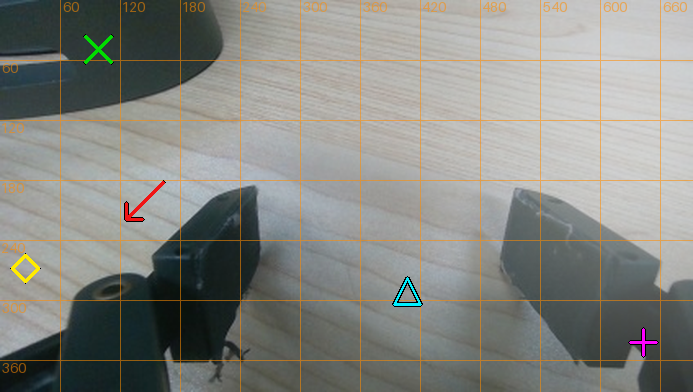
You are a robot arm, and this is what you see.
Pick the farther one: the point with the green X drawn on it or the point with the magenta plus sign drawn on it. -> the point with the green X drawn on it
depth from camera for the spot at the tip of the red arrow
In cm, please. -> ~11.2 centimetres
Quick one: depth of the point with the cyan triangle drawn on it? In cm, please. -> ~10.1 centimetres
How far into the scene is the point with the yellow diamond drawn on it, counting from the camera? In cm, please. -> ~10.4 centimetres
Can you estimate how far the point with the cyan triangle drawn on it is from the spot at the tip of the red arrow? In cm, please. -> ~9.0 centimetres
